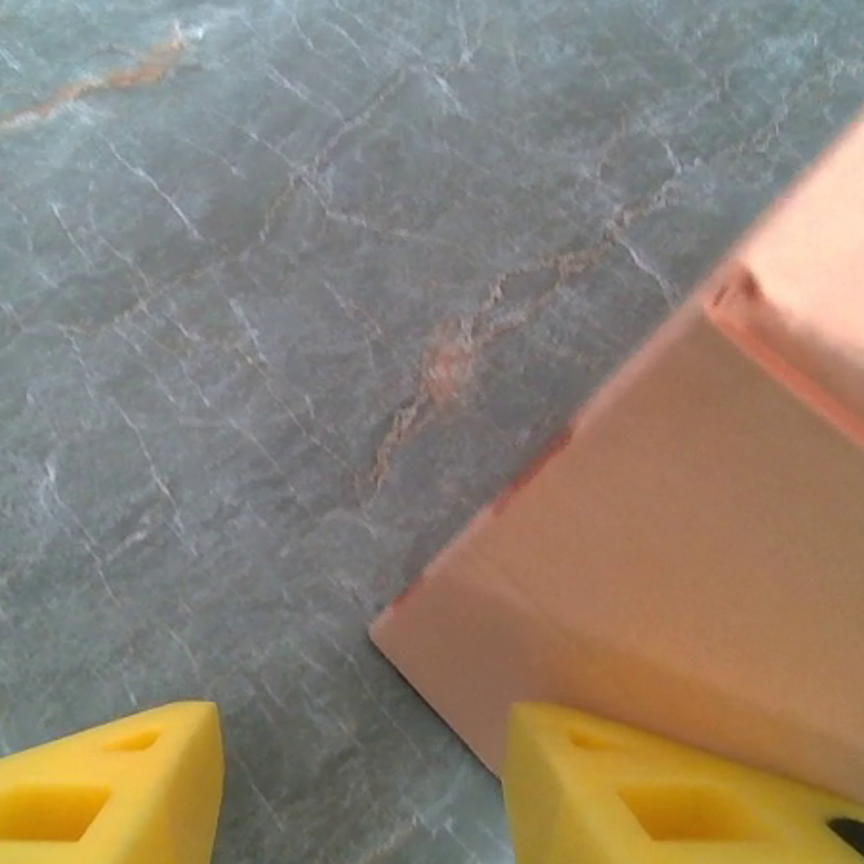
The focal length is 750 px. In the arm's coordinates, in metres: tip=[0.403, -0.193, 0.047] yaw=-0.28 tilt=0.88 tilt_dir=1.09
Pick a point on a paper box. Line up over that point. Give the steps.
Paper box: at (763, 515)
Where the gripper would land: (314, 748)
Error right in the image ≈ 0.019 m
Error up in the image ≈ 0.013 m
Image right, in the arm's axes = (cos(yaw), sin(yaw)) = (cos(-0.28), sin(-0.28)) = (0.961, -0.276)
Image up, in the arm's axes = (-sin(yaw), cos(yaw)) = (0.276, 0.961)
Move = error right × image right + error up × image up = 0.019 × (0.961, -0.276) + 0.013 × (0.276, 0.961) = (0.022, 0.007) m
Goal = tip + move = (0.403, -0.193) + (0.022, 0.007) = (0.425, -0.186) m
Distance to move = √(0.022² + 0.007²) = 0.023 m
Lined up before moving (within 0.02 m)? 0.023 ≥ 0.02, so no
